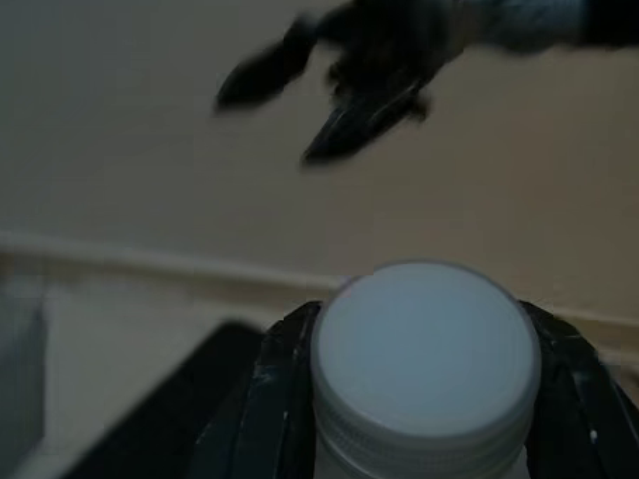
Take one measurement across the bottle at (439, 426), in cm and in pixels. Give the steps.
True size ≈ 3.0 cm
Edges: (317, 424), (528, 428)
Size in the image = √((528 − 317)² + (428 − 424)²) = 211 px
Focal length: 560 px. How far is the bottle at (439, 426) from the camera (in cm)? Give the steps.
Distance = focal length × true size ÷ size in the image = 560 × 3.0 ÷ 211 = 8.0 cm
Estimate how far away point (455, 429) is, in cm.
7.4
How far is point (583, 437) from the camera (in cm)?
7.2
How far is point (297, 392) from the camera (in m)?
0.076
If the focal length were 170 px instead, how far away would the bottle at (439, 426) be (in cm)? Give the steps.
Distance = focal length × true size ÷ size in the image = 170 × 3.0 ÷ 211 = 2.4 cm
